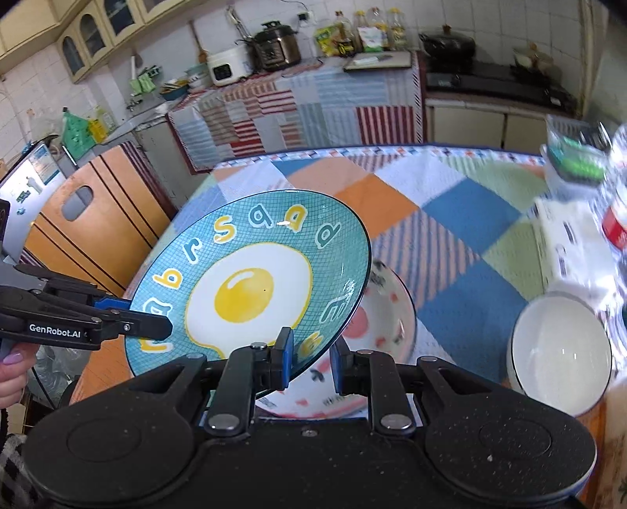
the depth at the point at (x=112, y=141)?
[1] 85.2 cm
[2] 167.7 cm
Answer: [2] 167.7 cm
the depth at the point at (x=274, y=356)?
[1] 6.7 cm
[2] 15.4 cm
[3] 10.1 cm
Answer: [3] 10.1 cm
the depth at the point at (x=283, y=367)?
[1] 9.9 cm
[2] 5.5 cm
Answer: [1] 9.9 cm
